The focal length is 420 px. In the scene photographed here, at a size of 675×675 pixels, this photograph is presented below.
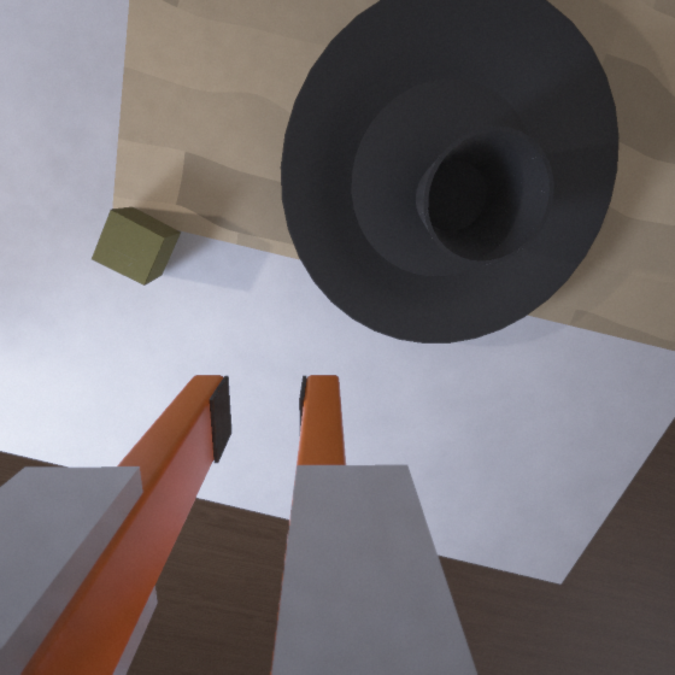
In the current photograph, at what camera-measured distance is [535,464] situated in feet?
1.470

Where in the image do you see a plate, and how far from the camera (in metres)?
(405, 122), 0.327 metres

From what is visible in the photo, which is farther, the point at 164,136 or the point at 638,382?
the point at 638,382

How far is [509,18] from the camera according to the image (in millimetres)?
296

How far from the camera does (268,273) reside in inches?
14.34

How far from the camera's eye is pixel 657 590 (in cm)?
166.5

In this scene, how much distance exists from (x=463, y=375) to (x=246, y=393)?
0.208m

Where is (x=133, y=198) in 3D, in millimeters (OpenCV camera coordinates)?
(-163, -111, 338)

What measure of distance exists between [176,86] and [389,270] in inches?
8.44

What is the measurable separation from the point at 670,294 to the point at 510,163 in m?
0.225

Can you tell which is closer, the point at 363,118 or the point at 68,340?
the point at 363,118

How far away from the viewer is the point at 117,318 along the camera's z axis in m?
0.370

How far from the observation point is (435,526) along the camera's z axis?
18.41 inches

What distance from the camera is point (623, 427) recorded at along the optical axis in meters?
0.439

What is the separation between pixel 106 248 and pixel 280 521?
1.330m

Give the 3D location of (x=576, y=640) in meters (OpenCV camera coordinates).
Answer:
(0.980, 1.241, 1.736)

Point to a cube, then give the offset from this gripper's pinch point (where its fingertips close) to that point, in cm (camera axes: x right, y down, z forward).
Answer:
[135, 245], offset (-12.4, -9.0, 16.6)

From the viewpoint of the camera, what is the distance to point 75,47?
0.303 metres

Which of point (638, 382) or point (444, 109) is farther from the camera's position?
point (638, 382)
